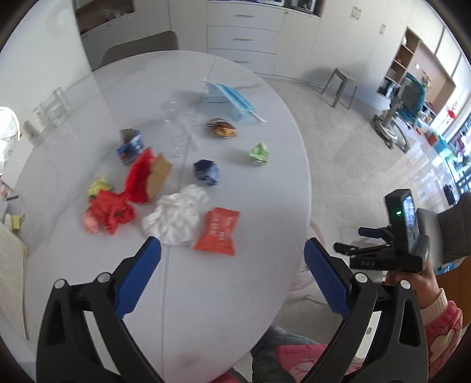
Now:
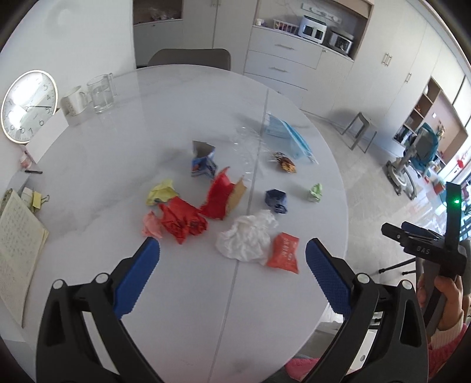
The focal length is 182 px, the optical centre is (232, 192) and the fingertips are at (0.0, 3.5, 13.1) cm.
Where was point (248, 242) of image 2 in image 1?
[174, 223]
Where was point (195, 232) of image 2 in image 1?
[125, 221]
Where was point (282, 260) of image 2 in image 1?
[212, 241]
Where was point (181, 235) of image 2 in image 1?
[109, 226]
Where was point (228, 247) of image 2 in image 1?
[155, 232]
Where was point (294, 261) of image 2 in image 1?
[228, 240]
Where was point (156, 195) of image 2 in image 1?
[93, 192]
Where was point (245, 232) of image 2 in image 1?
[169, 213]
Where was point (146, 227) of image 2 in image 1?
[86, 224]
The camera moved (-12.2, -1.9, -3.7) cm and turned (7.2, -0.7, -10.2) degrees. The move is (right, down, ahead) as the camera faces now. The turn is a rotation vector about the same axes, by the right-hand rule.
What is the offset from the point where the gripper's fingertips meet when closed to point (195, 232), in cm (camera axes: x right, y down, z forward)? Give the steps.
Same point in image 1: (125, 221)
Lens distortion: too large to triangulate
Depth ≈ 29.2 cm
Right of the camera ≈ -6.1 cm
Down from the camera ≈ 6.7 cm
Offset = (right, down, depth) - fingertips = (-6.1, 6.7, 29.2) - (0.0, 3.5, 13.1) = (-6.1, 3.2, 16.1) cm
Between the fingers? no
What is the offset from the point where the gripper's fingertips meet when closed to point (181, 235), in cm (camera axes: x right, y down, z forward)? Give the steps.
Same point in image 1: (109, 226)
Lens distortion: too large to triangulate
Depth ≈ 27.1 cm
Right of the camera ≈ -8.0 cm
Down from the camera ≈ 6.7 cm
Offset = (right, down, depth) - fingertips = (-8.0, 6.7, 27.1) - (0.0, 3.5, 13.1) = (-8.0, 3.2, 14.0) cm
Between the fingers? no
